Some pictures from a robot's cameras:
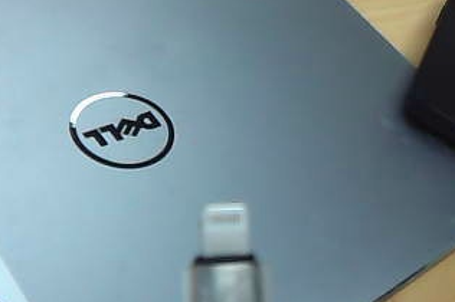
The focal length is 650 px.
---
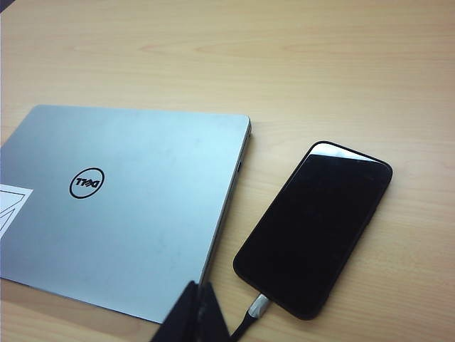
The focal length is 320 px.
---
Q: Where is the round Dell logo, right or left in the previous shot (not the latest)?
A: Left.
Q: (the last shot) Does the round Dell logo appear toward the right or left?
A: Left.
